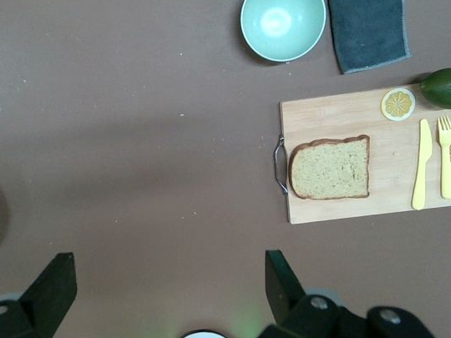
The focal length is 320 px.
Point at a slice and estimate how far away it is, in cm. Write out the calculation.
Pixel: (328, 169)
Endpoints: (289, 169), (368, 165)
Size in the image = sqrt((368 - 289)^2 + (169 - 165)^2) = 79 px
Physical size: about 14.7 cm
Depth = focal length * physical size / size in the image = 320 * 14.7 / 79 = 59.5 cm
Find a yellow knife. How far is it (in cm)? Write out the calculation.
Pixel: (425, 145)
Endpoints: (418, 210), (427, 123)
Size in the image = sqrt((427 - 418)^2 + (210 - 123)^2) = 87 px
Physical size: about 16.6 cm
Depth = focal length * physical size / size in the image = 320 * 16.6 / 87 = 61.1 cm
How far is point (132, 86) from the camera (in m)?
0.580
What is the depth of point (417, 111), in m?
0.575
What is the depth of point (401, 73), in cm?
56.7
